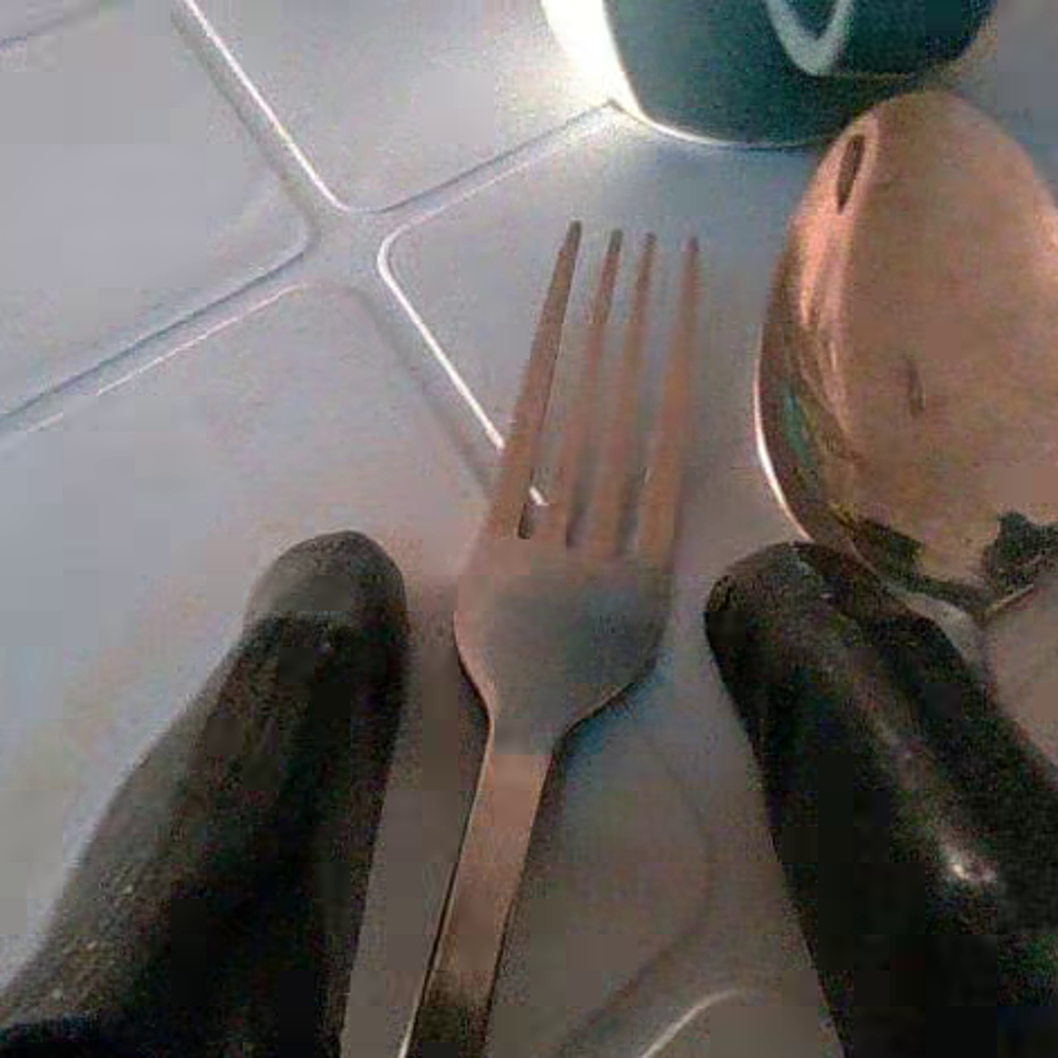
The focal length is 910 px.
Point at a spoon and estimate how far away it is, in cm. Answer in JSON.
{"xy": [935, 340], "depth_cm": 10.4}
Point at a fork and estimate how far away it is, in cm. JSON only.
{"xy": [551, 562], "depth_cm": 10.3}
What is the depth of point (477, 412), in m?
0.117
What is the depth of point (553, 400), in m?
0.116
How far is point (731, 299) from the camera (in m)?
0.123
